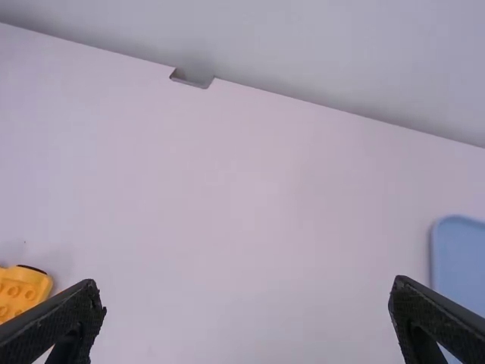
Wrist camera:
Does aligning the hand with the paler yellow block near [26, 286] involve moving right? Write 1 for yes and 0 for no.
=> 0
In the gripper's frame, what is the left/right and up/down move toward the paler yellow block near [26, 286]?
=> left by 0.192 m and down by 0.119 m
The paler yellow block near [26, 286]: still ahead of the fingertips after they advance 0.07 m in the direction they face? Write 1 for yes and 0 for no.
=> 1
